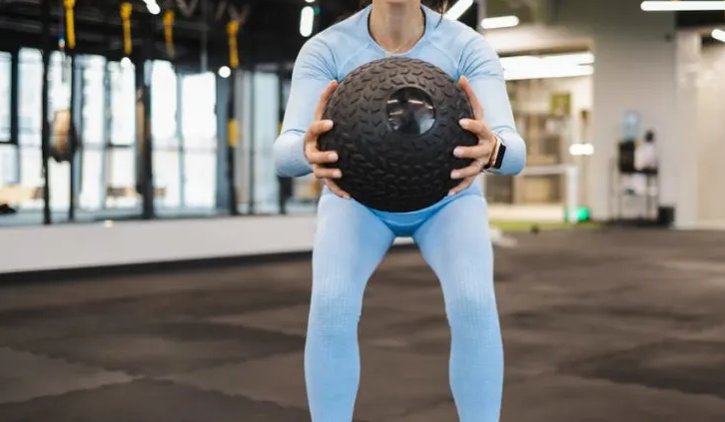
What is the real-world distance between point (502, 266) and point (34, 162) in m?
4.87

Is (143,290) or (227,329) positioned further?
(143,290)

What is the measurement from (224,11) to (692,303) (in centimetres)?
505

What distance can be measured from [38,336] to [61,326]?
293 millimetres

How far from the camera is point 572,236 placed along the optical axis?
34.9 feet

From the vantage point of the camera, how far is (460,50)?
6.00 ft

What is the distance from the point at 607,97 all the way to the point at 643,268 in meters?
6.42

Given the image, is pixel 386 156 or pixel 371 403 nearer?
pixel 386 156

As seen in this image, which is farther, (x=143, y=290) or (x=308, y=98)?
(x=143, y=290)

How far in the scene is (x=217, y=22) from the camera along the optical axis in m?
8.12

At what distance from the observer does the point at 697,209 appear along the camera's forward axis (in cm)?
1260

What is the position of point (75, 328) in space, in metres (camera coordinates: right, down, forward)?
(-1.43, 0.59, 4.40)

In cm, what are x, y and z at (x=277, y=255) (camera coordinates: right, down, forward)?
(-80, 42, 818)

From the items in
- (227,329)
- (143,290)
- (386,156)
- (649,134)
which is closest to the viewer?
(386,156)

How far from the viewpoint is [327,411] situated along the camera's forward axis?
66.5 inches

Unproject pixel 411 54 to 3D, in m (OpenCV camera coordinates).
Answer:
(0.10, -0.33, 1.83)

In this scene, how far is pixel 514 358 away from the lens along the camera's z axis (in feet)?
11.6

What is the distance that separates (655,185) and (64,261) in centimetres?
877

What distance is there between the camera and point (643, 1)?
12.6m

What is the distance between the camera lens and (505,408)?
2.75 m

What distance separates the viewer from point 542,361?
11.4 ft

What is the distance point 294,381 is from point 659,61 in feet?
35.3

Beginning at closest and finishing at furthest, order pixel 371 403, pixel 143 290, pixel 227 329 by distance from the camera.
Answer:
pixel 371 403, pixel 227 329, pixel 143 290
